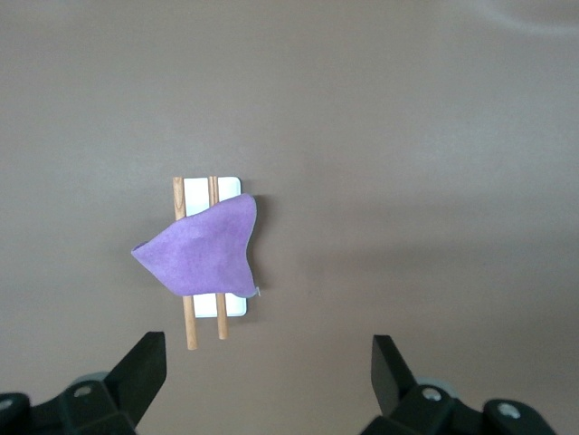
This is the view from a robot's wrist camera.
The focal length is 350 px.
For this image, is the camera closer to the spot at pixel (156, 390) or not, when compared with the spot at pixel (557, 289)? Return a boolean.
true
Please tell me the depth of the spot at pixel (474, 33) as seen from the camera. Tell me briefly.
From the lens, the spot at pixel (474, 33) is about 57.9 cm away.
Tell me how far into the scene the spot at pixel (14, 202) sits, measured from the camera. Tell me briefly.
The spot at pixel (14, 202) appears at a camera distance of 59.3 cm.
